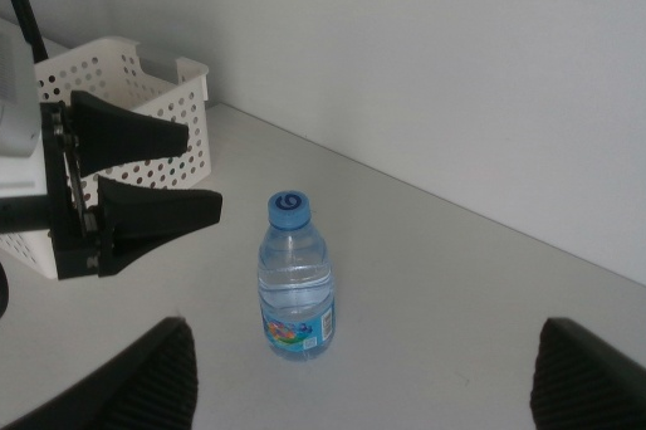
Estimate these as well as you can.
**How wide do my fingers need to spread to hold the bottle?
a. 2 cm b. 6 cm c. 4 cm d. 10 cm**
b.

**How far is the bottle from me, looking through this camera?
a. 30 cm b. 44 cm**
b.

